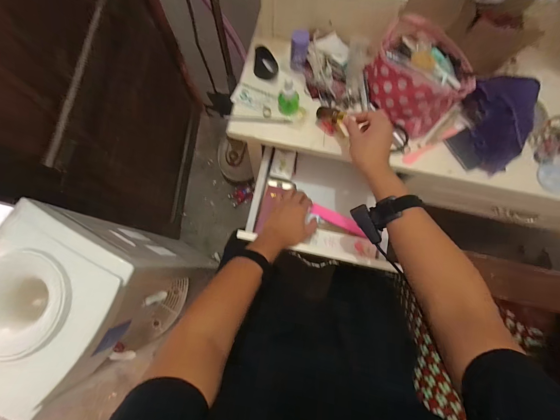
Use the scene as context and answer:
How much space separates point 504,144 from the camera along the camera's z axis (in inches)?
19.43

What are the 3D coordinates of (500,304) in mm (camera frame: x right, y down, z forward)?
(651, 281, 749)

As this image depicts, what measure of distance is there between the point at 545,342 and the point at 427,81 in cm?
81.4

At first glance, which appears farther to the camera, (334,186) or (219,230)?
(219,230)

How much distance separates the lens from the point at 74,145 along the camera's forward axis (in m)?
0.620

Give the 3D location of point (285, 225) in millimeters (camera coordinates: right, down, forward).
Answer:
(10, 30, 498)

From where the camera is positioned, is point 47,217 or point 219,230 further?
point 219,230

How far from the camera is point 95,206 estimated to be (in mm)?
763

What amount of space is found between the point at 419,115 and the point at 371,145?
0.174 m

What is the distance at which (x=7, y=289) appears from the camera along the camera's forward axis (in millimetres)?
420

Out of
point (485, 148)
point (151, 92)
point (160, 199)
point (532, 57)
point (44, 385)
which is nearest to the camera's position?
point (44, 385)

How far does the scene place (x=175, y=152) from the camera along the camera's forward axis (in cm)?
112.9

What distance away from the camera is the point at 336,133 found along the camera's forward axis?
1.737ft

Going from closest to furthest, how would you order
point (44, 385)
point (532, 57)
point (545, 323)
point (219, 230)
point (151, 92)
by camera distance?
point (44, 385)
point (532, 57)
point (545, 323)
point (151, 92)
point (219, 230)

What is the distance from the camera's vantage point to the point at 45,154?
1.747 feet

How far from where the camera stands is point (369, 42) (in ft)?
1.712

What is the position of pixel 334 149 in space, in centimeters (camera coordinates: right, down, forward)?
(11.3, -12.5, 52.6)

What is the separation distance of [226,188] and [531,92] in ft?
3.490

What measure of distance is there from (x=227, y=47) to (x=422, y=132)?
1.711 feet

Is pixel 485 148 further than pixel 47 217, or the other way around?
pixel 485 148

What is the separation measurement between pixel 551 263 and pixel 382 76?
1156mm

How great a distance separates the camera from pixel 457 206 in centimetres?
67.4

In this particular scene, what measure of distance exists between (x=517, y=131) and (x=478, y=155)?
70mm
